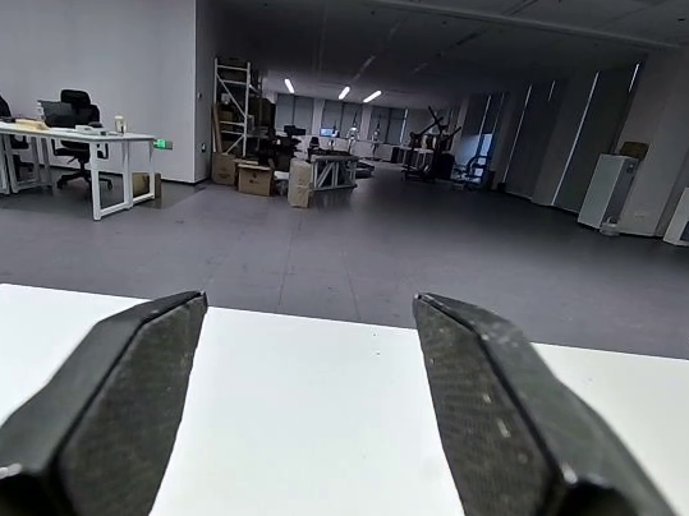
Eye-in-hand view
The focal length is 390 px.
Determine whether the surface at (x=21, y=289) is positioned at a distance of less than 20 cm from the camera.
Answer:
Nope.
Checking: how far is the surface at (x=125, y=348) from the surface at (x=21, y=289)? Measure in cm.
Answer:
Roughly 59.6 cm.
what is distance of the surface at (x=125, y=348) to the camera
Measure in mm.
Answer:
62 mm from the camera.
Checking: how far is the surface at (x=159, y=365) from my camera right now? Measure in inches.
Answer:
Estimated at 2.8 in.
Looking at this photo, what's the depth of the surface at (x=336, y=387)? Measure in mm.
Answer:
About 408 mm from the camera.
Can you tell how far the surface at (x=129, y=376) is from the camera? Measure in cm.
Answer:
About 6.2 cm.
